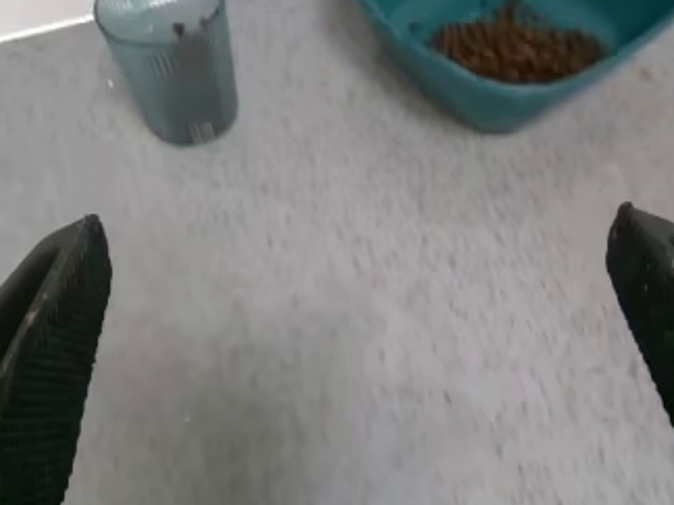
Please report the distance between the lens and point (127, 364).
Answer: 16.4 inches
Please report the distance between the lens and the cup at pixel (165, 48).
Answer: 16.0 inches
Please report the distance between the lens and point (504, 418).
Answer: 15.6 inches
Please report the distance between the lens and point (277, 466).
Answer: 15.1 inches
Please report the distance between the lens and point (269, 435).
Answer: 15.5 inches
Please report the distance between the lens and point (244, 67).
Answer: 21.3 inches
